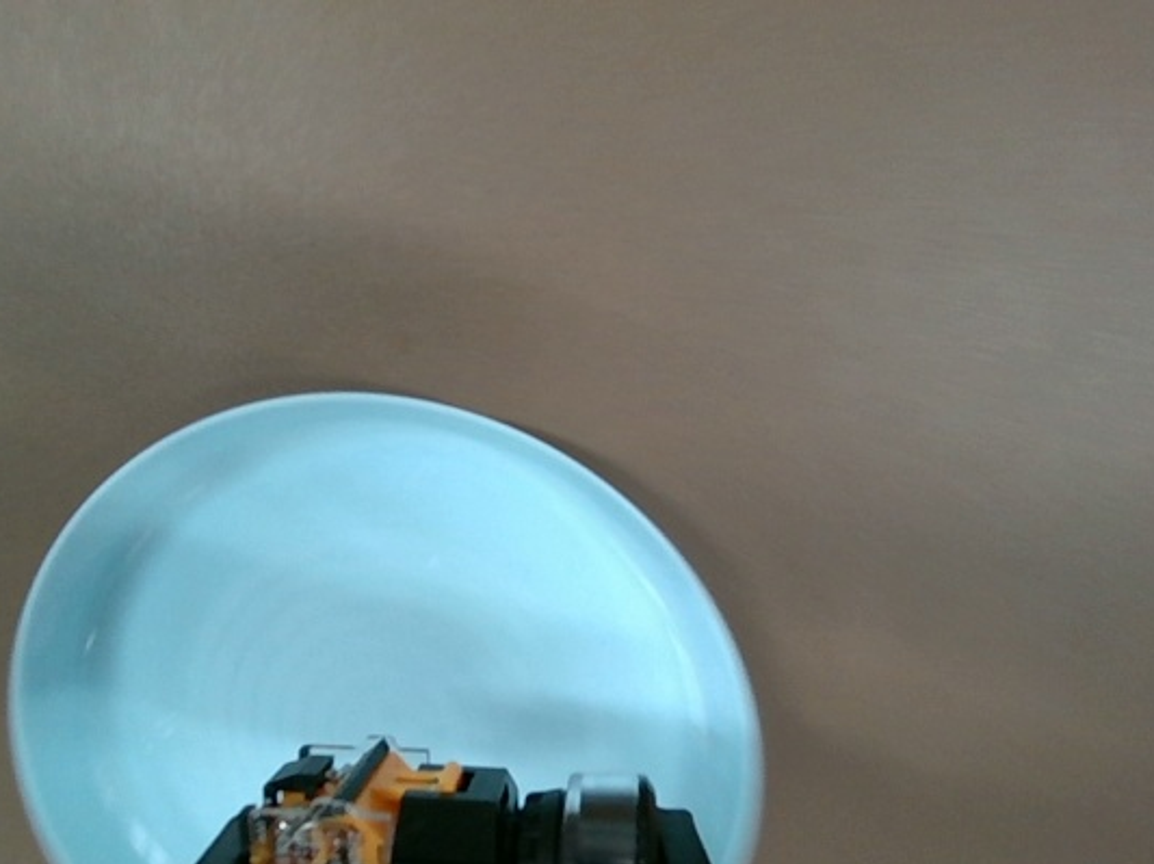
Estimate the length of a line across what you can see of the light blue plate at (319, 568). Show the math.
Real span ~ 17.6 cm
Edge pixels: (15, 663), (726, 631)
Apparent span = sqrt((726 - 15)**2 + (663 - 631)**2) = 712 px
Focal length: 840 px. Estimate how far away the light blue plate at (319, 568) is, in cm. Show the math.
Depth = focal length * real span / apparent span = 840 * 17.6 / 712 = 20.8 cm
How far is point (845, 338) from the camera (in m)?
0.190
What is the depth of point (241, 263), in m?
0.198
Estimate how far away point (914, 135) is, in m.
0.178
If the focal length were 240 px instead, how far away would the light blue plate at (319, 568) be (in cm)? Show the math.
Depth = focal length * real span / apparent span = 240 * 17.6 / 712 = 5.9 cm
